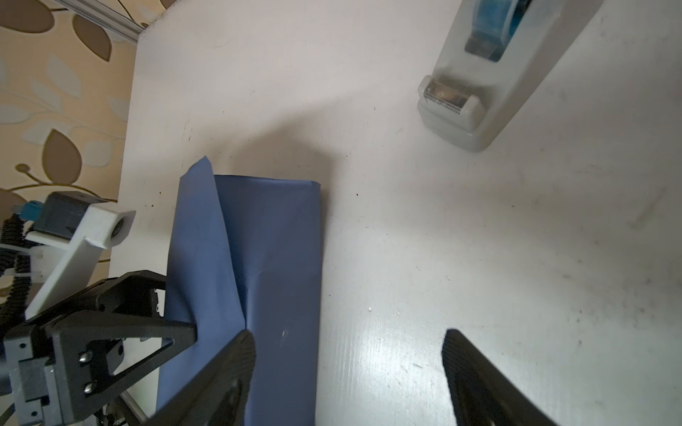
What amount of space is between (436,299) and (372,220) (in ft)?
0.240

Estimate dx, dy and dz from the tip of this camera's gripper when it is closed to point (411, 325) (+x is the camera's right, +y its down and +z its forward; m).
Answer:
(0.048, 0.032, 0.084)

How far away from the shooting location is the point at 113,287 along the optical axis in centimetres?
21.5

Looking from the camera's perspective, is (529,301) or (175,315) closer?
(529,301)

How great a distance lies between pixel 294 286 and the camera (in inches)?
7.54

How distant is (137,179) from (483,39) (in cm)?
63.7

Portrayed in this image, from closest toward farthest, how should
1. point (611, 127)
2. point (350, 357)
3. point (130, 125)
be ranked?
point (611, 127) → point (350, 357) → point (130, 125)

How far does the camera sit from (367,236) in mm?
203

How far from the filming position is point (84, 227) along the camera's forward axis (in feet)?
0.586

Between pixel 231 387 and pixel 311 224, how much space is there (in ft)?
0.409

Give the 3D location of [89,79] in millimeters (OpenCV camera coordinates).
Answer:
(-609, -280, 557)

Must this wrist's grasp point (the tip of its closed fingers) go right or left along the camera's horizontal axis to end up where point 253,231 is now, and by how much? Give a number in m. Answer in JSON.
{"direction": "left", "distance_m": 0.070}

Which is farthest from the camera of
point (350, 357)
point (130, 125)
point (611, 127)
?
point (130, 125)

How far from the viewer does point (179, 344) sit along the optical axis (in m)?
0.191

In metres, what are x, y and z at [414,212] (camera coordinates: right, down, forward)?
(0.051, 0.004, 0.184)

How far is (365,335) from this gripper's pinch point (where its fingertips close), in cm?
11.5

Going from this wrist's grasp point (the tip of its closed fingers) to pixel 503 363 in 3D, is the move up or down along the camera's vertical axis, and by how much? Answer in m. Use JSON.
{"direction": "down", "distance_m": 0.040}

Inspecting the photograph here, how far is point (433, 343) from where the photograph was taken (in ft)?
0.555

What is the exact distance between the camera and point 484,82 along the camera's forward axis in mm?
139

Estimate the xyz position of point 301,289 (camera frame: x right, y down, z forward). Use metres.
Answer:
(-0.039, 0.064, 0.197)

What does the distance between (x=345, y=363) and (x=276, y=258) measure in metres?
0.106

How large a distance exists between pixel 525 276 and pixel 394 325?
95mm

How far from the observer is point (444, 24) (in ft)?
0.605

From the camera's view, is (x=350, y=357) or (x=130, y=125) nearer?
(x=350, y=357)

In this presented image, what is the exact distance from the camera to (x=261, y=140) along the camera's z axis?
11.47 inches

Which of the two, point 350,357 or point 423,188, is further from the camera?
point 350,357

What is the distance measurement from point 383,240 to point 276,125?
7.15 inches
